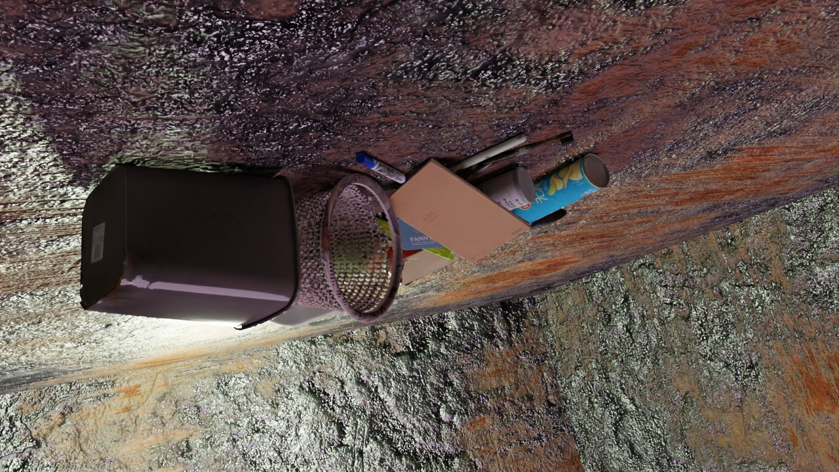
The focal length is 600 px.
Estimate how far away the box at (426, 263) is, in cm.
128.2
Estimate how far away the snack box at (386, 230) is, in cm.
118.5
